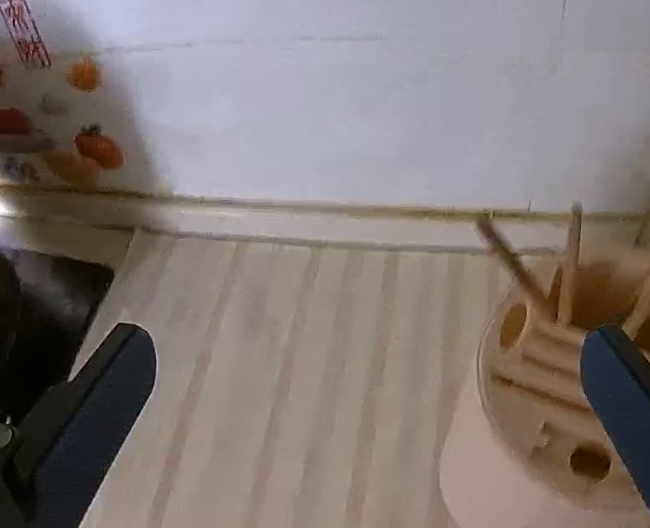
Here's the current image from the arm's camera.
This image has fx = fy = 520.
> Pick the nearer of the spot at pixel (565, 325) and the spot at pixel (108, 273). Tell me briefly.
Closer: the spot at pixel (565, 325)
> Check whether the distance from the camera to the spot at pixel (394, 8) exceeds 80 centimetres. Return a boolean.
false
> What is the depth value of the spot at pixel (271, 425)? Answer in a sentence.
Its depth is about 43.0 centimetres.
